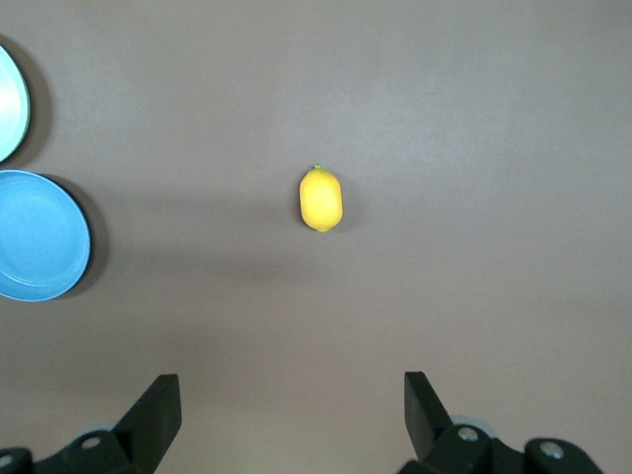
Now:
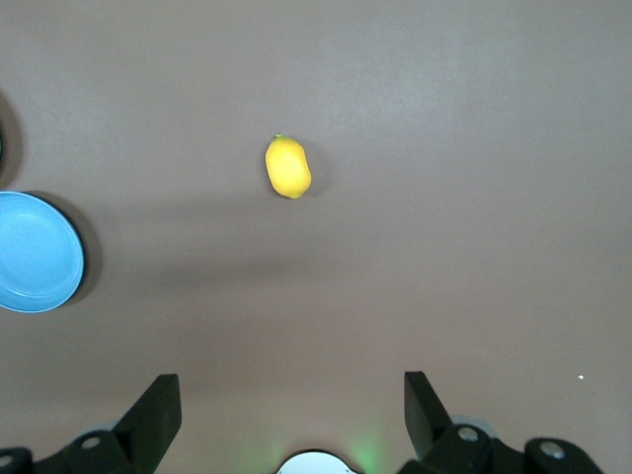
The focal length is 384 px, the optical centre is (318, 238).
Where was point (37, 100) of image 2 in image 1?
[76, 85]
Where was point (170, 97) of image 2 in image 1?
[214, 107]
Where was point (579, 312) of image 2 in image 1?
[579, 392]
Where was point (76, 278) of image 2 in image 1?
[79, 270]
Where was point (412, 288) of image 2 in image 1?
[419, 340]
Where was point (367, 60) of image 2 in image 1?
[418, 109]
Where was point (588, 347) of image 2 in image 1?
[583, 428]
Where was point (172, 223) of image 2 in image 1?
[189, 233]
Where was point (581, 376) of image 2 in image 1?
hidden
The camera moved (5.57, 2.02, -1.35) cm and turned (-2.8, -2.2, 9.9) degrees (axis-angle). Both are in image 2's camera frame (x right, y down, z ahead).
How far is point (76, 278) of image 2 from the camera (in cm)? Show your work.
In image 1: (79, 270)
Lens distortion: small
Without the rotation = (79, 270) rotated by (2.8, 2.2, -9.9) degrees = (107, 289)
Disparity in x = 107 − 76 = 31 px
Pixels from centre = 107 − 318 = -211 px
Depth = (focal length × move right − pixels from centre × move ahead) / disparity = (384 × 5.57 − (-211) × (-1.35)) / 31 = (2138.88 − 284.85) / 31 = 1854.03 / 31 = 59.8 cm
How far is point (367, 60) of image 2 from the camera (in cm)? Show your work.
In image 1: (418, 109)
Lens distortion: small
Without the rotation = (418, 109) rotated by (2.8, 2.2, -9.9) degrees = (410, 69)
Disparity in x = 410 − 367 = 43 px
Pixels from centre = 410 − 318 = 92 px
Depth = (focal length × move right − pixels from centre × move ahead) / disparity = (384 × 5.57 − 92 × (-1.35)) / 43 = (2138.88 − (-124.2)) / 43 = 2263.08 / 43 = 52.6 cm
